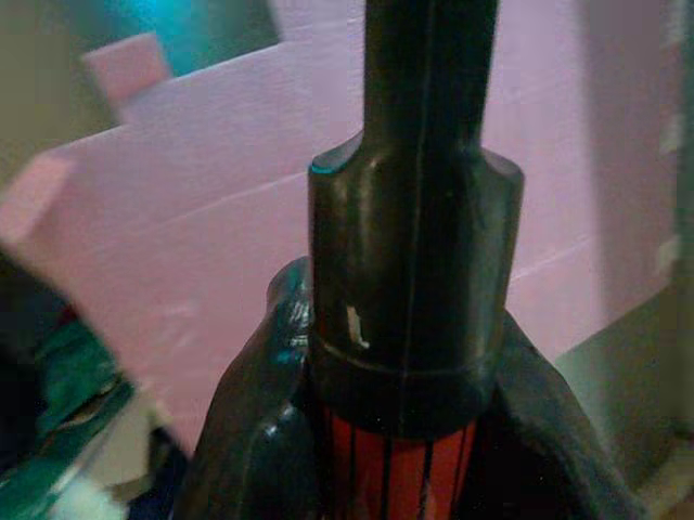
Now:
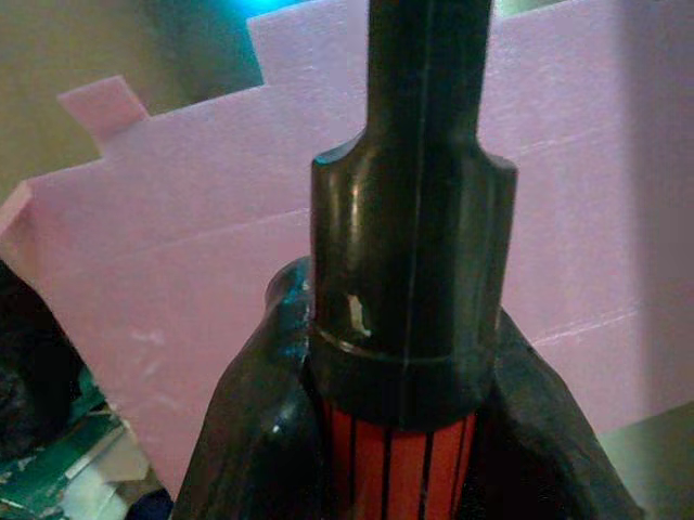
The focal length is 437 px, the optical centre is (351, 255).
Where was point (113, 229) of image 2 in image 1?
[139, 198]
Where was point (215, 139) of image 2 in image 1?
[239, 99]
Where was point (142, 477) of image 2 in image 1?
[143, 473]
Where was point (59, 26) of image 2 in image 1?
out of view
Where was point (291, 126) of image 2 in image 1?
[310, 83]
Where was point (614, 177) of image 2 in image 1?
[575, 119]
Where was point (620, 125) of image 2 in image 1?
[578, 73]
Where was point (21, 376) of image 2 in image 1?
out of view
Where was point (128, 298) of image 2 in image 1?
[157, 269]
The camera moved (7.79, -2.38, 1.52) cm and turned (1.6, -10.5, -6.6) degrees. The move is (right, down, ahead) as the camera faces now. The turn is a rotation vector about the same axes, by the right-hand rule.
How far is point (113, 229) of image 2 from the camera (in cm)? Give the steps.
Same point in image 1: (139, 198)
Lens distortion: small
With the camera's turn undone = (139, 198) rotated by (-1.6, 10.5, 6.6) degrees = (238, 196)
Shift in x = 238 - 113 = 125 px
Pixels from centre = 238 - 351 = -113 px
Depth = (focal length * move right - pixels from centre * move ahead) / shift = (437 * 7.79 - (-113) * 1.52) / 125 = (3404.23 - (-171.76)) / 125 = 3575.99 / 125 = 28.6 cm
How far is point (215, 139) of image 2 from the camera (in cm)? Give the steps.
Same point in image 1: (239, 99)
Lens distortion: small
With the camera's turn undone = (239, 99) rotated by (-1.6, 10.5, 6.6) degrees = (339, 110)
Shift in x = 339 - 215 = 124 px
Pixels from centre = 339 - 351 = -12 px
Depth = (focal length * move right - pixels from centre * move ahead) / shift = (437 * 7.79 - (-12) * 1.52) / 124 = (3404.23 - (-18.24)) / 124 = 3422.47 / 124 = 27.6 cm
